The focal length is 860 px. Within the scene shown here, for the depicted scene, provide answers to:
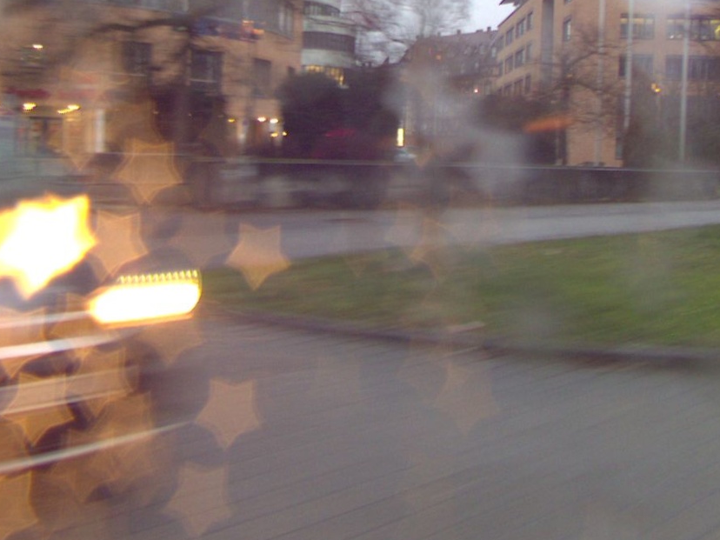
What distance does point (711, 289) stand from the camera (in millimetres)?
8742

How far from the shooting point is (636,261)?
10699 millimetres

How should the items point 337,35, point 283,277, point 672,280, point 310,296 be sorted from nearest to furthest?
1. point 310,296
2. point 283,277
3. point 672,280
4. point 337,35

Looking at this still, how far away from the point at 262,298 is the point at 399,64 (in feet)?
61.2

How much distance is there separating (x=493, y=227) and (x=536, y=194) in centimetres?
762

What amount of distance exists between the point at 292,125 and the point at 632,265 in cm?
1724

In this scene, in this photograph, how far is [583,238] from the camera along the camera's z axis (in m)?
12.5

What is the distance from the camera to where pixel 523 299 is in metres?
7.42

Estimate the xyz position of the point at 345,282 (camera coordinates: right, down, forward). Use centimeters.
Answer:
(-14, 10, 777)

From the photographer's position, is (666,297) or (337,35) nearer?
(666,297)

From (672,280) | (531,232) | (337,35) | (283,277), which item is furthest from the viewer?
(337,35)

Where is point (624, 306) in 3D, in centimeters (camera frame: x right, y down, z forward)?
(213, 27, 726)

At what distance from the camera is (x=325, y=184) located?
53.0 ft

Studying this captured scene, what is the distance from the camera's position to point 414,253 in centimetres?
993

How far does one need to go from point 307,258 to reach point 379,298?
1.96 metres

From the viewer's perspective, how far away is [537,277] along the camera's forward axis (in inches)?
334

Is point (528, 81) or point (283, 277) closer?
point (283, 277)

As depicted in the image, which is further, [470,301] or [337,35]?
[337,35]

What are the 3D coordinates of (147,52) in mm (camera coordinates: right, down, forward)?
(-5363, -5258, 21025)

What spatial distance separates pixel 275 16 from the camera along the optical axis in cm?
2065

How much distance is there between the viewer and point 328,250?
33.0ft

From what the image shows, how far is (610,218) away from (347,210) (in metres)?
5.18

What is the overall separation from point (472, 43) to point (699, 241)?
14085 millimetres
